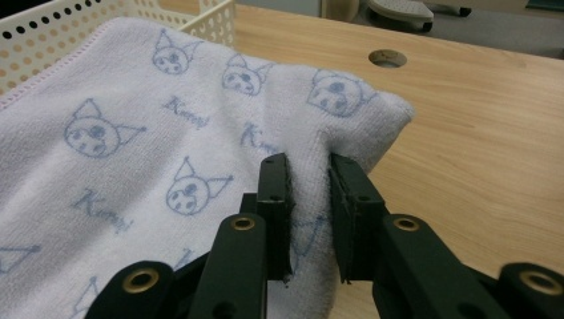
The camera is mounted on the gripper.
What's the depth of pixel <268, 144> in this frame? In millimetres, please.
99 mm

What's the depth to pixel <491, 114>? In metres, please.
0.297 m

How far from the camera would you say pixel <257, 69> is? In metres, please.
0.125 m

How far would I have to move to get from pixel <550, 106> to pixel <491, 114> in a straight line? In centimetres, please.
6.4 cm

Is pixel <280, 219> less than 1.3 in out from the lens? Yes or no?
no

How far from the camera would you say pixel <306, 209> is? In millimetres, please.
85 mm

